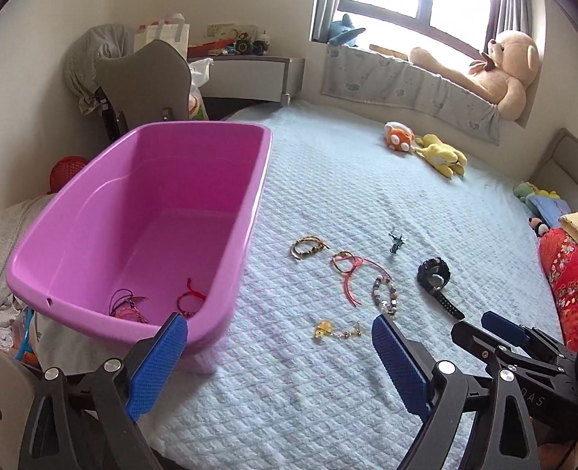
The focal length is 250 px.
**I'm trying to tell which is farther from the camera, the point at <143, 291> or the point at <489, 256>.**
the point at <489, 256>

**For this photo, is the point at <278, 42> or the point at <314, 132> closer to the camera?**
the point at <314, 132>

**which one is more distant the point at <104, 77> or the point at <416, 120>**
the point at <416, 120>

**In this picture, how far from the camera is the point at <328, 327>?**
0.329 m

